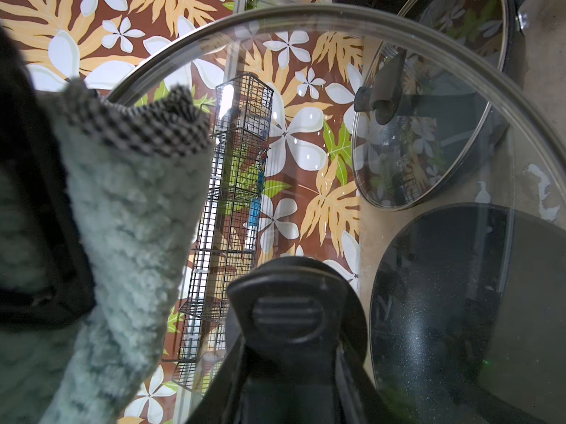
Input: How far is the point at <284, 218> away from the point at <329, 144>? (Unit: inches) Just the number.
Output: 9.8
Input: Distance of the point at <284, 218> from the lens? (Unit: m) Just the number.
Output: 0.634
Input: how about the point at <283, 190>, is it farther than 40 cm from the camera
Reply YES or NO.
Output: YES
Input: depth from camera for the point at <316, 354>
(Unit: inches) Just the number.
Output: 3.0
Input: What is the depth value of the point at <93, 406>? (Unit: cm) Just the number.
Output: 7.5
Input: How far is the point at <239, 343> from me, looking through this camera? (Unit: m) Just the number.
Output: 0.084
